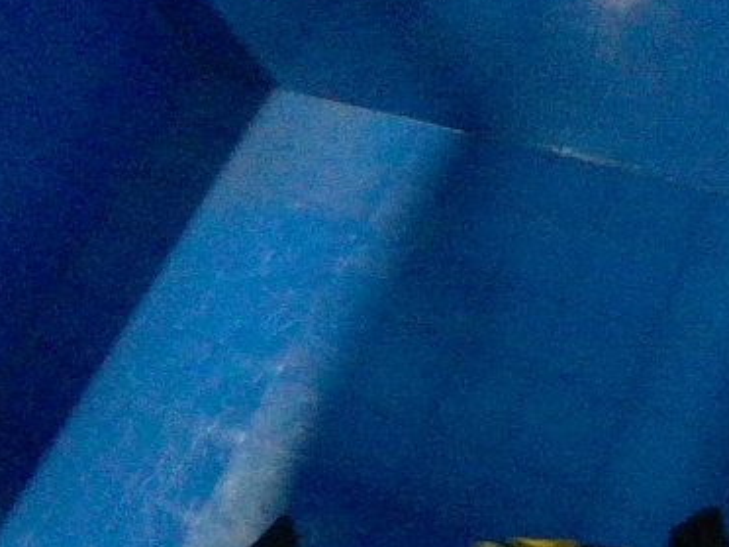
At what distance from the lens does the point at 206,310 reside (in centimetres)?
32.4

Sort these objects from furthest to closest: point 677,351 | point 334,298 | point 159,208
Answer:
point 159,208 → point 334,298 → point 677,351

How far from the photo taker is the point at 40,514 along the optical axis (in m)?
0.30

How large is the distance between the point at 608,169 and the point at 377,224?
91mm

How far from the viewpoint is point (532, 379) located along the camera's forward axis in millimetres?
268

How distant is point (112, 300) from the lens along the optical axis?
341 mm

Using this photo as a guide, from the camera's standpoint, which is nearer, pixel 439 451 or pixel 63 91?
pixel 439 451

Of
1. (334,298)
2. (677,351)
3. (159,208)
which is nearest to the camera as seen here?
(677,351)

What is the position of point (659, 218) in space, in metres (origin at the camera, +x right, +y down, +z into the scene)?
(0.105, -0.020, 0.280)

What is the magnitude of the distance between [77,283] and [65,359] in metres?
0.04

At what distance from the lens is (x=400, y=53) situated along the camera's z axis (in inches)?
12.00

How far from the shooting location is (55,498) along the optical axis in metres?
0.30

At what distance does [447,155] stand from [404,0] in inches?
2.62

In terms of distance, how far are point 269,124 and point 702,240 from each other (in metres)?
0.19

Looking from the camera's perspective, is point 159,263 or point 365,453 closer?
point 365,453

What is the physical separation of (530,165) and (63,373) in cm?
20.6

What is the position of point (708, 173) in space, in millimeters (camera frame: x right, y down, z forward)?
(119, -35, 272)

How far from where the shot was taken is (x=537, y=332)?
0.28m

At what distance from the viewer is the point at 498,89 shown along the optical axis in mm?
292

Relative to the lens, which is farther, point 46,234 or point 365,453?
point 46,234

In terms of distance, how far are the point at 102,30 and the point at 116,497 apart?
0.628 feet

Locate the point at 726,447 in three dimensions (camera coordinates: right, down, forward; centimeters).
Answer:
(11.3, 5.4, 23.7)

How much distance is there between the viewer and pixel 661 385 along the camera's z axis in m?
0.25
